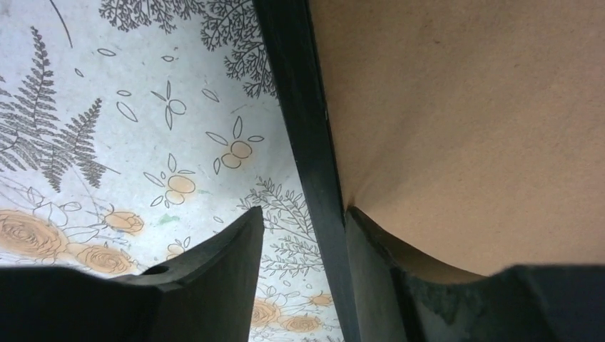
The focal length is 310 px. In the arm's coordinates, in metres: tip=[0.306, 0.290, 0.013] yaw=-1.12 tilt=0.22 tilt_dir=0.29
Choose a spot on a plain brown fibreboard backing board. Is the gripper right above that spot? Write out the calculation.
Plain brown fibreboard backing board: pixel (465, 78)
Spot straight below the gripper: (303, 205)
Error right in the image ≈ 0.064 m
Error up in the image ≈ 0.063 m
Image right, in the arm's axes = (cos(yaw), sin(yaw)) = (cos(-1.12), sin(-1.12)) = (0.436, -0.900)
Image up, in the arm's axes = (-sin(yaw), cos(yaw)) = (0.900, 0.436)
Move = error right × image right + error up × image up = 0.064 × (0.436, -0.900) + 0.063 × (0.900, 0.436) = (0.085, -0.030) m
Target = tip + move = (0.306, 0.290) + (0.085, -0.030) = (0.391, 0.260) m
Distance to move = √(0.085² + (-0.030)²) = 0.090 m
Lined up (within 0.02 m)? 0.090 ≥ 0.02, so no
